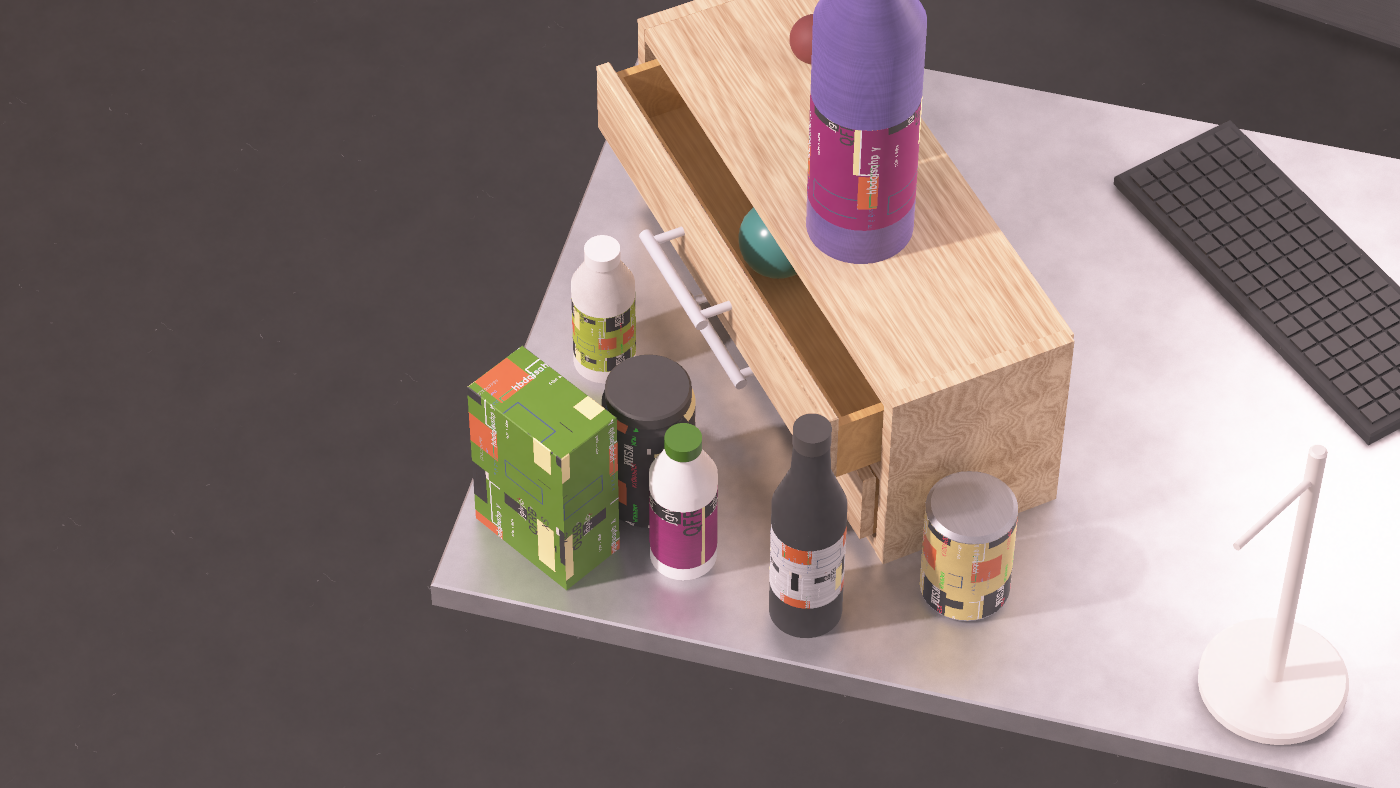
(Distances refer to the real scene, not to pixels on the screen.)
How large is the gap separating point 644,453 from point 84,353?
1599 mm

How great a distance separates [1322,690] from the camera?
10.170 feet

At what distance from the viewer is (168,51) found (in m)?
4.907

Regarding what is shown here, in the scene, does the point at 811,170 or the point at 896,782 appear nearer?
the point at 811,170

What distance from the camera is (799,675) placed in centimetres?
314.3

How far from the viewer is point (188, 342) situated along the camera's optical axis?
4.595 meters

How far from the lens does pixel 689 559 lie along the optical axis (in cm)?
316.6

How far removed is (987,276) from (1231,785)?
122.8 centimetres

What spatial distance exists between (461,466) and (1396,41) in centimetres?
133.3

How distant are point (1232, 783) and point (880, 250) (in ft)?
4.149

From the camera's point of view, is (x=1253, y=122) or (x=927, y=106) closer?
(x=927, y=106)

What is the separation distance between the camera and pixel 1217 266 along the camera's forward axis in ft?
11.123

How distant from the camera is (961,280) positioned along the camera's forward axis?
3.130 metres

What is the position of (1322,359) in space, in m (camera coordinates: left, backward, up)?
(-0.531, -3.319, 0.029)

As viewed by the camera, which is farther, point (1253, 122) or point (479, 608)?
point (1253, 122)

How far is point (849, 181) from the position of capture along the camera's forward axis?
3.069 m

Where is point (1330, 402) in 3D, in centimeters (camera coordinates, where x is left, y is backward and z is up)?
(-53.5, -330.2, -0.7)

